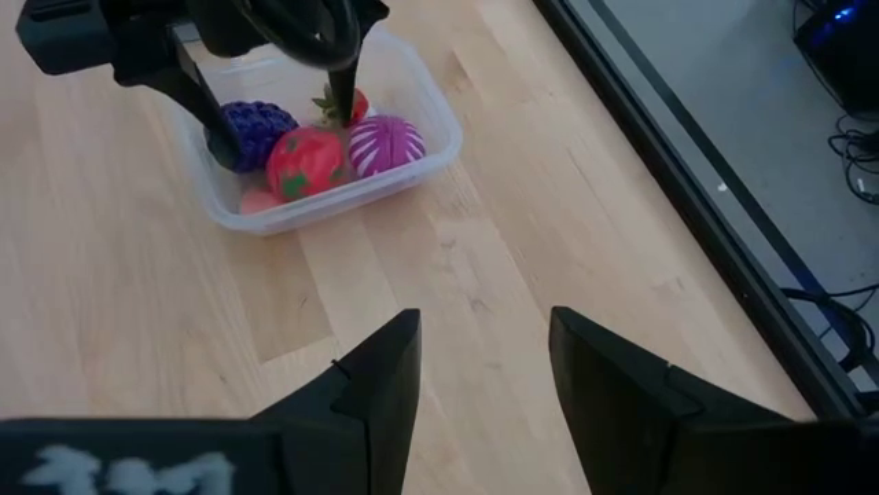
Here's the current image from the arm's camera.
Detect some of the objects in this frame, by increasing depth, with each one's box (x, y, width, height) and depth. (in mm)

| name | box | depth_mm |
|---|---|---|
| red toy strawberry | [266, 126, 81, 75] | 285 |
| pink toy | [239, 187, 44, 27] | 290 |
| purple striped toy ball | [350, 116, 76, 63] | 308 |
| clear plastic container | [172, 28, 289, 207] | 348 |

